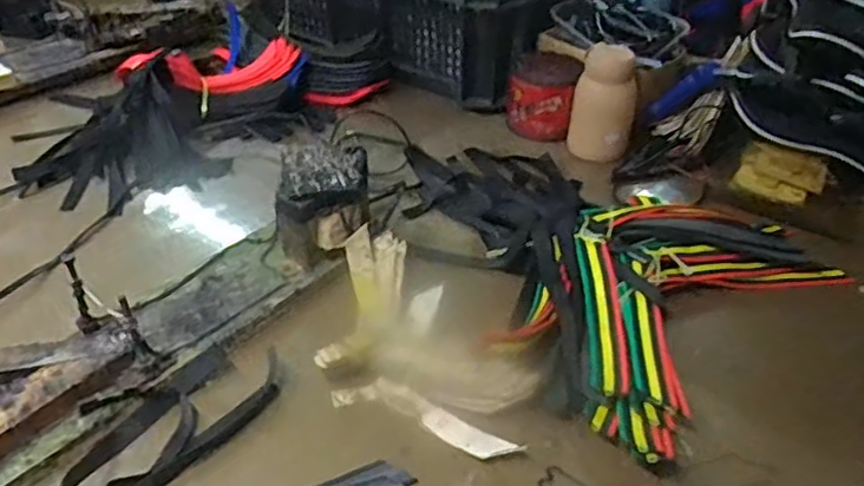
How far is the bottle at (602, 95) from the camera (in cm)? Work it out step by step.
Opposite edges: (615, 44), (594, 162)
Real size ≈ 15.1 cm
Apparent size = √((615 − 594)² + (162 − 44)²) = 120 px
Focal length ≈ 720 px
Depth = focal length × real size / apparent size = 720 × 15.1 / 120 = 90.6 cm
